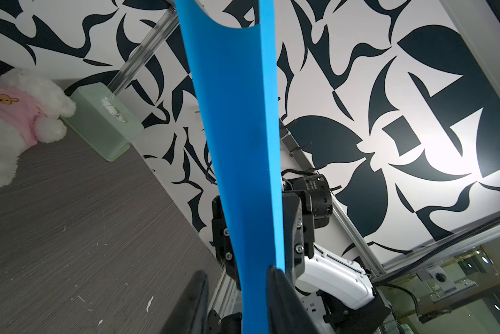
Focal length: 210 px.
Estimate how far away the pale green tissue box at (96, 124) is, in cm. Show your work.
Physical size ≈ 14.9 cm
Opposite edges: (83, 138), (119, 101)
Apparent size = √((119 − 83)² + (138 − 101)²) = 52 px
Distance from the camera = focal length × physical size / apparent size = 210 × 14.9 / 52 = 60.2 cm
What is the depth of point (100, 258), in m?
0.484
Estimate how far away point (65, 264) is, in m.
0.427
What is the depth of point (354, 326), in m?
0.385
